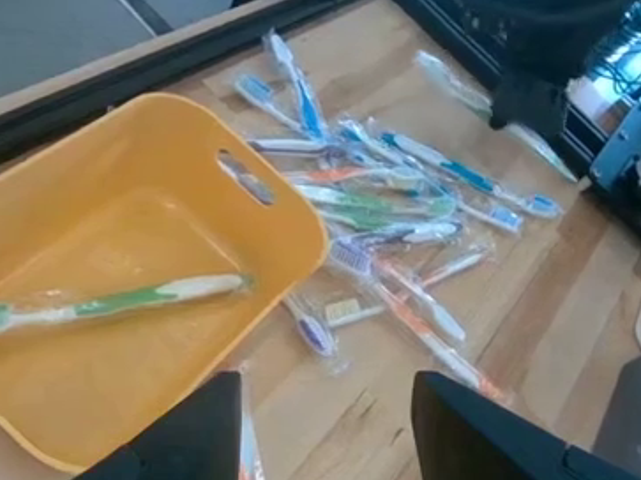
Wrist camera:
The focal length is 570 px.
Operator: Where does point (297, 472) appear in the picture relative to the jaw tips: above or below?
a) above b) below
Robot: b
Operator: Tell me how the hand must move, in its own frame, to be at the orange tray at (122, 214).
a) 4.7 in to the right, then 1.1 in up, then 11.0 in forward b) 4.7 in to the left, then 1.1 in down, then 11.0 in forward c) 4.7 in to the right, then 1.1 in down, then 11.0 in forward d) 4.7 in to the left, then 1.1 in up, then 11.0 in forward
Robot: b
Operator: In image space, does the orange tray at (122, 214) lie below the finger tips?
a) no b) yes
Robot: a
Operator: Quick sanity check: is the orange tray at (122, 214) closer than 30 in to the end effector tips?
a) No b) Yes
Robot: b
